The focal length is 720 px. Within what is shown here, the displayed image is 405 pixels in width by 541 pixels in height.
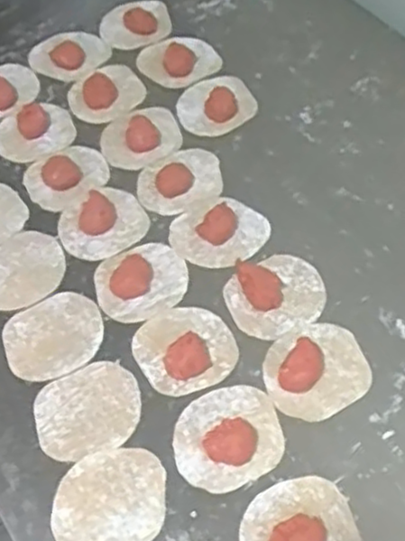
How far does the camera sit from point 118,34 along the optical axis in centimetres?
86.1

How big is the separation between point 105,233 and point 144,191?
0.211ft

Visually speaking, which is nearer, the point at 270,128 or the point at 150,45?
the point at 270,128

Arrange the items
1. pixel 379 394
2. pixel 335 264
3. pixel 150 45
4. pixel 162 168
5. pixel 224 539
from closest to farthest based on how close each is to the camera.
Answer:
pixel 224 539 → pixel 379 394 → pixel 335 264 → pixel 162 168 → pixel 150 45

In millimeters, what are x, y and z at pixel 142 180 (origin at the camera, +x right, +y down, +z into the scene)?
(-60, -89, 727)

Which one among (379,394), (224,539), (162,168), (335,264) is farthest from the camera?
(162,168)

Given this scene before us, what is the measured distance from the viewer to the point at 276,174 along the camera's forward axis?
719 millimetres

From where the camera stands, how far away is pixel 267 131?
75.9cm

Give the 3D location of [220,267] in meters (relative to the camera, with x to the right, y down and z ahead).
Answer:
(0.016, -0.002, 0.657)

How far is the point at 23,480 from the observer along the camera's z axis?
546mm

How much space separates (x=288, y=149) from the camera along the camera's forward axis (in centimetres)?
74.1

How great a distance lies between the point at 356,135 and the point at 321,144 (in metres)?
0.039

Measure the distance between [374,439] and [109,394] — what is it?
21.5 centimetres

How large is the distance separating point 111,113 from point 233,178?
6.72 inches

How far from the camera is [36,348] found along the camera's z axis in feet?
2.021

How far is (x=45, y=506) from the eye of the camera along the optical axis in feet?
1.733

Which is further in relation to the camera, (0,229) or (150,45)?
(150,45)

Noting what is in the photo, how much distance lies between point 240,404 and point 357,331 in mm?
119

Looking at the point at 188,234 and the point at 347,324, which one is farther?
the point at 188,234

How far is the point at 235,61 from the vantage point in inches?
32.74

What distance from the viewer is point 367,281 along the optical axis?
638 mm

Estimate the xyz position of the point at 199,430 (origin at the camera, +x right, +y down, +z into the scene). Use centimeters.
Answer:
(-0.2, 12.6, 55.7)

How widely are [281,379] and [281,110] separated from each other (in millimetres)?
326
